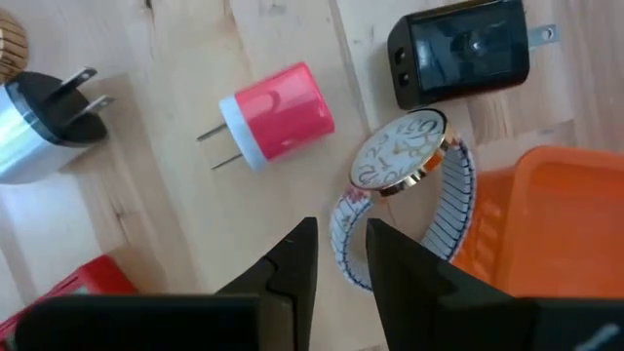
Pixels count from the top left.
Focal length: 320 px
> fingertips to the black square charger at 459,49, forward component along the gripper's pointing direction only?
1.5 centimeters
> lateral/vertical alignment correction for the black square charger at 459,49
3.8 centimeters right, then 5.9 centimeters up
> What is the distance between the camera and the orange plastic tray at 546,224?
14.1 centimeters
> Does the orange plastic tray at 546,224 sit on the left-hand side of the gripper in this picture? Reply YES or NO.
NO
